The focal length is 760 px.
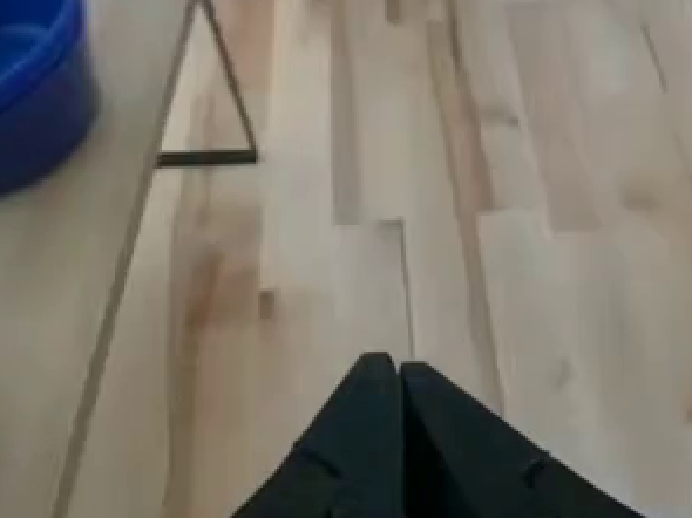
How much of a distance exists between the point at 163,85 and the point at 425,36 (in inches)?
10.58

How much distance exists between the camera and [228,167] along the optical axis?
0.506 m

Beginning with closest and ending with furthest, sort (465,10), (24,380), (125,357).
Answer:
(24,380) < (125,357) < (465,10)

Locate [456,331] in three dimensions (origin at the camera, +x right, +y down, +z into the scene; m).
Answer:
(0.060, 0.040, 0.421)

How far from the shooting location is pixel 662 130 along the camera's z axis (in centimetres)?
48.3

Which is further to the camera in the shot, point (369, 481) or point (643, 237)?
point (643, 237)

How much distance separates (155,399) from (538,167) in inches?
10.60

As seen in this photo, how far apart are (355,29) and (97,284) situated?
0.352 metres

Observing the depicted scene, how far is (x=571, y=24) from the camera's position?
1.793ft

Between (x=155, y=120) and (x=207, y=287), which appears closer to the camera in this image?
(x=155, y=120)

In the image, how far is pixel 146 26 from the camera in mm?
369

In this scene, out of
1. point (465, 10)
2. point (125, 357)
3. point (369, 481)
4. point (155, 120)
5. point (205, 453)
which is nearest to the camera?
point (369, 481)

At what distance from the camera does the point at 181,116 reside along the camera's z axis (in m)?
0.537

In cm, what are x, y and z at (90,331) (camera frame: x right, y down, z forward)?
(-9.3, 2.6, 27.4)

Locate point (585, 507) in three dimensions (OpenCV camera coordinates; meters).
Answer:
(0.021, 0.022, 0.066)

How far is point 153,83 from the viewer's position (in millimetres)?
344

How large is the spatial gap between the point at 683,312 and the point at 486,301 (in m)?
0.105

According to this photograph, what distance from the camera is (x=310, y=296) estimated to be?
44.4 centimetres

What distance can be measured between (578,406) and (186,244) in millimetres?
249

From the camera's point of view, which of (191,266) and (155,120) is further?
(191,266)

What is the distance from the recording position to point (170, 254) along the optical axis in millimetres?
471

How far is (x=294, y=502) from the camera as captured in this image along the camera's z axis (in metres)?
0.066

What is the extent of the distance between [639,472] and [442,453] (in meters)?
0.328
